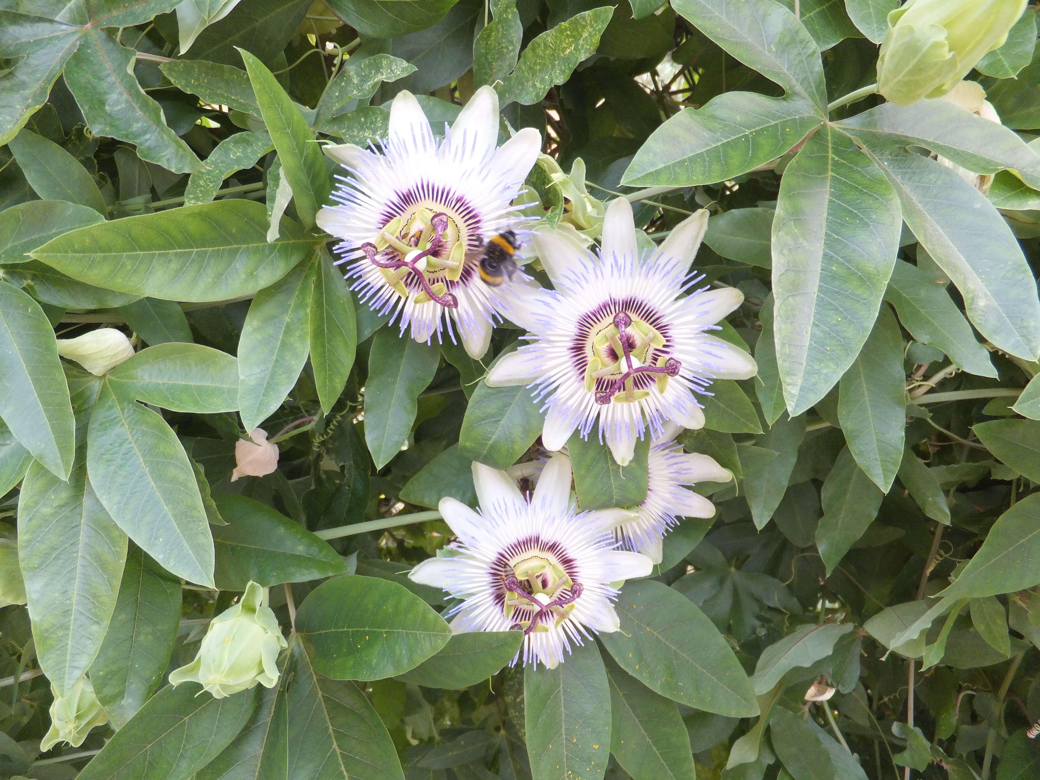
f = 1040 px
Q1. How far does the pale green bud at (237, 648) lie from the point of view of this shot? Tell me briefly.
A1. Maybe 32.2 centimetres.

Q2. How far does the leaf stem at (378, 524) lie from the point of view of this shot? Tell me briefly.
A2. Maybe 37.1 centimetres.

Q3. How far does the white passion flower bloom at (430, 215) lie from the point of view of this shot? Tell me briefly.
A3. Maybe 32.2 centimetres.

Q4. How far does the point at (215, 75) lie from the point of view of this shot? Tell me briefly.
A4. Maybe 33.7 centimetres.

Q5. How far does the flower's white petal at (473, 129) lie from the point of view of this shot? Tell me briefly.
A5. Maybe 31.5 centimetres.

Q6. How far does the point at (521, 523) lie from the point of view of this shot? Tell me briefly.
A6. Maybe 36.2 centimetres.

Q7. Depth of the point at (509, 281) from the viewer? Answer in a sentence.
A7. It's roughly 31.7 centimetres from the lens.

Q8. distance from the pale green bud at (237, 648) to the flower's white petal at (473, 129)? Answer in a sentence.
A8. My estimate is 17.6 centimetres.

